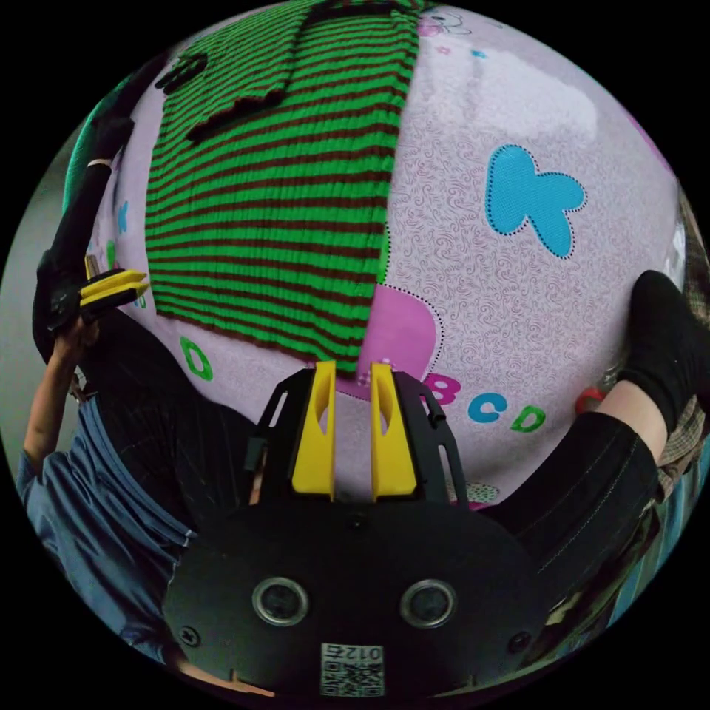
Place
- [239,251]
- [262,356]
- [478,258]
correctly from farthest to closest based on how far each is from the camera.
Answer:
[262,356], [239,251], [478,258]

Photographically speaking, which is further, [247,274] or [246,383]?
[246,383]

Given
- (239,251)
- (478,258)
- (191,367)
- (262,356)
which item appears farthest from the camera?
(191,367)

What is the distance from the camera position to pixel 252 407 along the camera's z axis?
210 mm

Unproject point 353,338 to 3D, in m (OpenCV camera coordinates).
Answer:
(-0.002, -0.015, 0.128)

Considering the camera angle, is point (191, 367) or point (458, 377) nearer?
point (458, 377)

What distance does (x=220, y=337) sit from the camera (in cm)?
16.5

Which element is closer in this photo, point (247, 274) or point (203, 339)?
point (247, 274)

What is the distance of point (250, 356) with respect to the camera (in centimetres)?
16.6

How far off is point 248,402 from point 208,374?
0.203 ft

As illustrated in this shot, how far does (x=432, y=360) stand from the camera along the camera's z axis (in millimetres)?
125

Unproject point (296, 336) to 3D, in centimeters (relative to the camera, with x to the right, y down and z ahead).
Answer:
(-4.2, -1.8, 14.3)

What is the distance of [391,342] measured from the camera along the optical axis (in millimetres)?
126

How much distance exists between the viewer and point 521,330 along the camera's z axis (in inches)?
3.82

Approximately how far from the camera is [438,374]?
128mm

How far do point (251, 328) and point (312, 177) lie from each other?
11.3 cm

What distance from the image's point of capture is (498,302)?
0.094 metres

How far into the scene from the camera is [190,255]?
12.5 cm

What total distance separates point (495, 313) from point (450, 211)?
0.058 meters

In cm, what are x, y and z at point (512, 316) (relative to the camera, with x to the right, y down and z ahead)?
(8.6, -2.5, 9.5)

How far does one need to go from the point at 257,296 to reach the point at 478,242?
0.139 metres

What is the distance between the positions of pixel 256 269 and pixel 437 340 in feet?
0.405
